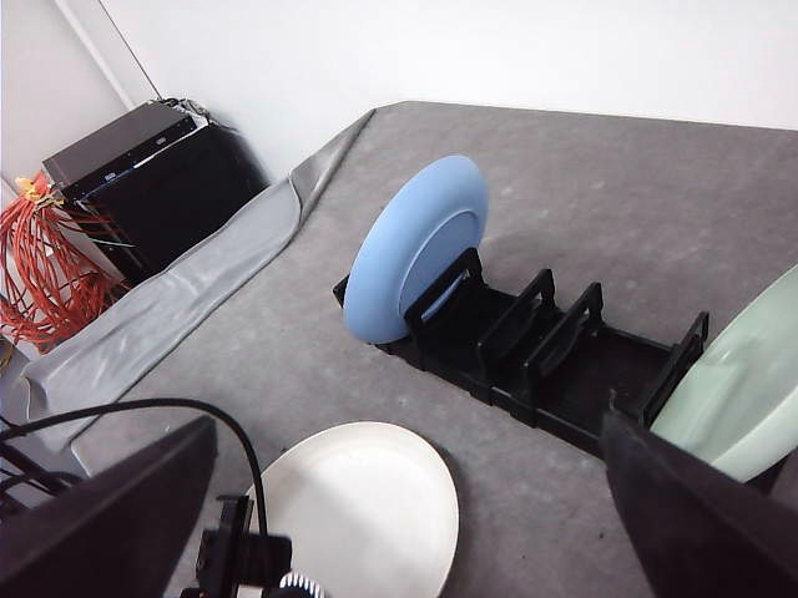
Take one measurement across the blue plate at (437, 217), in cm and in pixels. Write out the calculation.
Real span ≈ 18.5 cm
Opposite edges: (349, 329), (477, 168)
Apparent span = sqrt((477 - 349)^2 + (329 - 168)^2) = 206 px
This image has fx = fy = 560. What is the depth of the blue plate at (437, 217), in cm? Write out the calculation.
Depth = focal length * real span / apparent span = 560 * 18.5 / 206 = 50.3 cm
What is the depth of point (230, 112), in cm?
170.7
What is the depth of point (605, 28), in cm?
73.5
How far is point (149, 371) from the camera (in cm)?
72.1
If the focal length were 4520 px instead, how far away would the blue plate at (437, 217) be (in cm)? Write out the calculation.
Depth = focal length * real span / apparent span = 4520 * 18.5 / 206 = 405.9 cm
